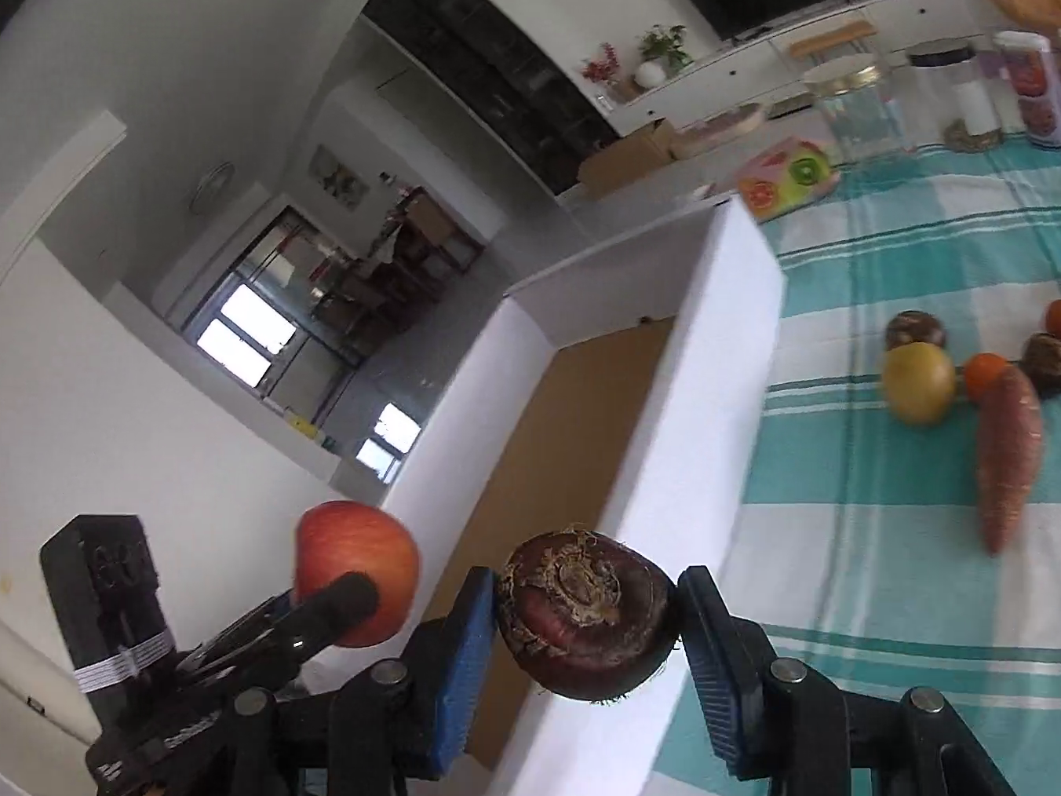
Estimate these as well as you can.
Of the small orange seen at (986, 366) and the dark wrinkly round fruit seen at (585, 611), the more remote from the camera is the small orange.
The camera sees the yellow fruit seen at (920, 381) at a depth of 8.6 inches.
The width of the dark wrinkly round fruit seen at (585, 611) is 1.7 inches.
